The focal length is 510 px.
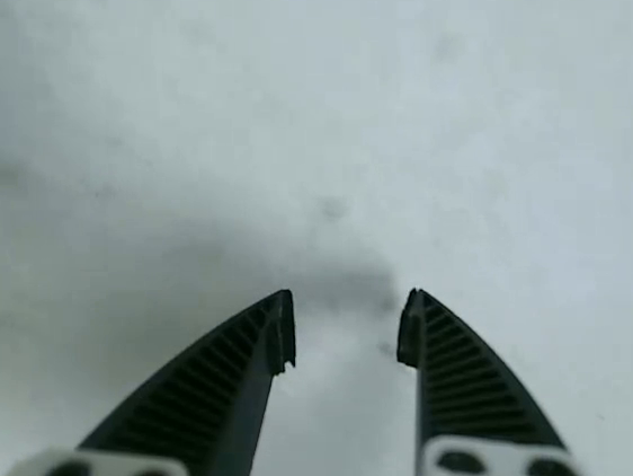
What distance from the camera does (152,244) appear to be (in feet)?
0.456

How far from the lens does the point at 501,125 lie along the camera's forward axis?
129 mm

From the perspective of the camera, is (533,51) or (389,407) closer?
(533,51)

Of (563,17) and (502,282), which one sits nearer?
(563,17)

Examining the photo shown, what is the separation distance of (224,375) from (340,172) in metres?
0.060

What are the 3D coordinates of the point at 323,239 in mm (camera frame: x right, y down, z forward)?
(2, 0, 139)

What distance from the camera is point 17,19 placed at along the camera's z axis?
0.387 feet

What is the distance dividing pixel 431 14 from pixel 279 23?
0.036 meters

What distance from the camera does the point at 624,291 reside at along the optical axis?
0.487ft

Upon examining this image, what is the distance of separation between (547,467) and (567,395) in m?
0.098

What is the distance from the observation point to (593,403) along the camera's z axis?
0.162 meters

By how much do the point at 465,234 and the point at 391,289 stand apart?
0.026m

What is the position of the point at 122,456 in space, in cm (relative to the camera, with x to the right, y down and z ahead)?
(-2.9, 3.2, 7.5)

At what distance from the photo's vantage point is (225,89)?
12.5cm

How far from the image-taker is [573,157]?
132mm

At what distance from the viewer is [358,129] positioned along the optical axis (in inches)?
5.07

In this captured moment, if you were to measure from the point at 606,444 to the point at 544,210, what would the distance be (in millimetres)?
88

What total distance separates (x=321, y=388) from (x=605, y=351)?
87 millimetres

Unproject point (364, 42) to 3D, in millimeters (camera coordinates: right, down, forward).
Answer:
(11, -47, 122)

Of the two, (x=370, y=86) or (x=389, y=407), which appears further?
(x=389, y=407)

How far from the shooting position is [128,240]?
138 millimetres
